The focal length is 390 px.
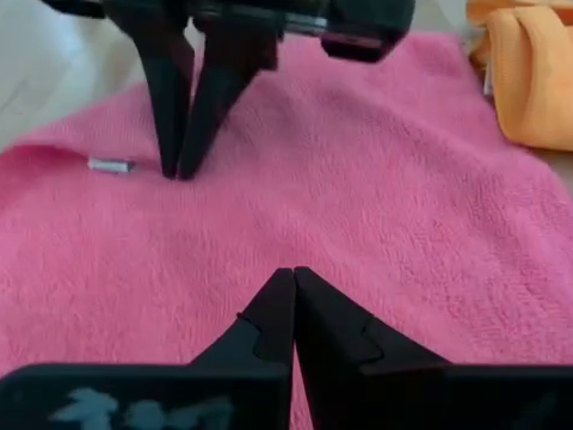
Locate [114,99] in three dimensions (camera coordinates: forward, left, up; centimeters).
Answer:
(22.8, 10.5, 7.0)

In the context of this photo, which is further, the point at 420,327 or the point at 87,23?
the point at 87,23

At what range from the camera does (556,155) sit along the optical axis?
215 millimetres

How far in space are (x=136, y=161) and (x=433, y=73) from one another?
0.199 m

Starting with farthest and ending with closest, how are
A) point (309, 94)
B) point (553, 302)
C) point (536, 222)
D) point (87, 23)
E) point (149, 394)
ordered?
point (87, 23) > point (309, 94) > point (536, 222) > point (553, 302) > point (149, 394)

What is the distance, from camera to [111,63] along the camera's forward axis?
265 mm

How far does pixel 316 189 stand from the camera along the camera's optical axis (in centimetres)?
19.3

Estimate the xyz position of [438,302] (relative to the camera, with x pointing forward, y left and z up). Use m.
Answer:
(0.157, -0.059, -0.034)

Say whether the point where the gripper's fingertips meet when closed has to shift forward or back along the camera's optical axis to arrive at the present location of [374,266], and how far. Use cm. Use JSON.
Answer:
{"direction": "forward", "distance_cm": 5.7}

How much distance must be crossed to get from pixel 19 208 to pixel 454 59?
0.285 m

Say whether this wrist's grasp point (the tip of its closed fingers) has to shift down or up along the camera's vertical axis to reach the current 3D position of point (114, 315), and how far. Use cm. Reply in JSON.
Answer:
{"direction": "down", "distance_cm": 2.1}

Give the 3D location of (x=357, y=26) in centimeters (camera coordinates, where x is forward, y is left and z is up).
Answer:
(16.1, -2.9, 7.7)

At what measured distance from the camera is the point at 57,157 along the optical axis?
198 millimetres

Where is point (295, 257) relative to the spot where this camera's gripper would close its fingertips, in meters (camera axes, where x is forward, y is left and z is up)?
(0.058, -0.003, 0.001)

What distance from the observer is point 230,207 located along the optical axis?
0.605 feet

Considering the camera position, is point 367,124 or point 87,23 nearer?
point 367,124

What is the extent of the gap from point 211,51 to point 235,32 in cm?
1.4

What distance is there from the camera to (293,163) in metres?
0.205

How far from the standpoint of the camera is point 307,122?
22.8 cm

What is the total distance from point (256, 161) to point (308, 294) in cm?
12.9

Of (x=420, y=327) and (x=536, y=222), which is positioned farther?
(x=536, y=222)

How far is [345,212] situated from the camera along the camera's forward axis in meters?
0.185

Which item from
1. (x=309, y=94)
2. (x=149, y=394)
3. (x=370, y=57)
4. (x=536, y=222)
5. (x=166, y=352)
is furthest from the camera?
(x=309, y=94)

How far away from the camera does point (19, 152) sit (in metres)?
0.191

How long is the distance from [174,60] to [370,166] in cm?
11.0

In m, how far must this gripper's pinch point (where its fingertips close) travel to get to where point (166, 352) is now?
0.062

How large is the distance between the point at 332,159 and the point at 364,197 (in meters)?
0.030
